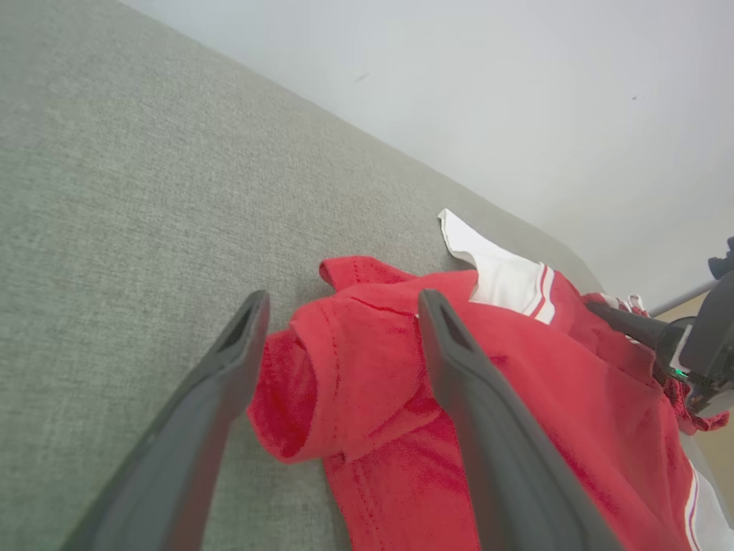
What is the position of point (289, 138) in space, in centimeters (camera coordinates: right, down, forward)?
(-5.2, -9.2, 24.8)

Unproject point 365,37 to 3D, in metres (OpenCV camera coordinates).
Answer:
(-0.002, -0.282, 0.442)

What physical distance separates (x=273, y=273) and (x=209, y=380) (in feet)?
0.326

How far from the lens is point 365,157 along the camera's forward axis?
1.029 feet

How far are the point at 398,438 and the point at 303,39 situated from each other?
1.465 feet

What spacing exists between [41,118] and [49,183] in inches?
1.45

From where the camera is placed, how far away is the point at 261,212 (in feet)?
0.605

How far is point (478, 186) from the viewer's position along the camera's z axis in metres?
0.656

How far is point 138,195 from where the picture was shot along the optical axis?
14.5 centimetres

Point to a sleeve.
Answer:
(307, 389)

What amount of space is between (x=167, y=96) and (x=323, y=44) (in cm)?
30.5

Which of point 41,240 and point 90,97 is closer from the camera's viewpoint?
point 41,240

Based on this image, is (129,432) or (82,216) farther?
(82,216)

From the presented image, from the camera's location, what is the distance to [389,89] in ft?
1.631

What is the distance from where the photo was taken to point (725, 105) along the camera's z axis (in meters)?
0.621

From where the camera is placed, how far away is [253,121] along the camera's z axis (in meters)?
0.235

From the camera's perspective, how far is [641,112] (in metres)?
0.606

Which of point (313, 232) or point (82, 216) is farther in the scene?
point (313, 232)
